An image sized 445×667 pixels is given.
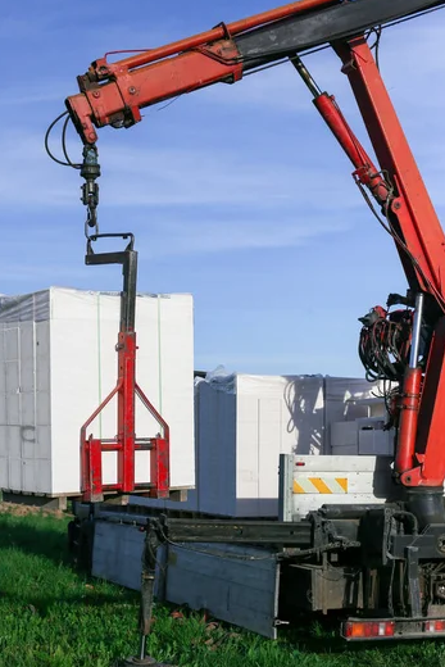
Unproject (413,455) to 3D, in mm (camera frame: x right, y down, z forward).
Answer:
(1694, 1086, 8937)

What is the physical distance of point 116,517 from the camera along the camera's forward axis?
12.1 meters

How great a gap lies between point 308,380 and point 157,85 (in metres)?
3.87

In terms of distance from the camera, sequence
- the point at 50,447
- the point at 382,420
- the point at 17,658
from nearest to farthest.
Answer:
1. the point at 17,658
2. the point at 50,447
3. the point at 382,420

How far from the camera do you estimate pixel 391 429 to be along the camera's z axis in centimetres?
963

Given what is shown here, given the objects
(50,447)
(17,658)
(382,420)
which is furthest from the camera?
(382,420)

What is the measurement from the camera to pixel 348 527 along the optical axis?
8.39 meters

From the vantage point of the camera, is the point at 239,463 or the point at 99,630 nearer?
the point at 99,630

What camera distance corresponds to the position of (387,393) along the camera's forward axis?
939 cm

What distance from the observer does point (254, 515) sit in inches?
409

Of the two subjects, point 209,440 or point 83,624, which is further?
point 209,440

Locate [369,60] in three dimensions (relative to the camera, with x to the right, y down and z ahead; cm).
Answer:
(137, -253, 937)

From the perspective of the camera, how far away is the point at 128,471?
8.23m

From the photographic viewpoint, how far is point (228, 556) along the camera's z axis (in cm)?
915

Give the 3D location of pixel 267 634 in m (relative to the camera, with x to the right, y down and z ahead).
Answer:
(0.37, 2.50, 8.37)

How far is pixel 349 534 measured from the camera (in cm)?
839

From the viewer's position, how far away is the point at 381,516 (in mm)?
8275

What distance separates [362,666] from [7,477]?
362cm

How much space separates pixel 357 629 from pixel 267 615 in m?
0.98

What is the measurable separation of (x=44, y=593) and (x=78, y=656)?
11.0 feet

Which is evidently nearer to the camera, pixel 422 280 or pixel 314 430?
pixel 422 280

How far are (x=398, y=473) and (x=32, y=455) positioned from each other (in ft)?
10.6

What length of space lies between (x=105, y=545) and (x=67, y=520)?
1007 cm
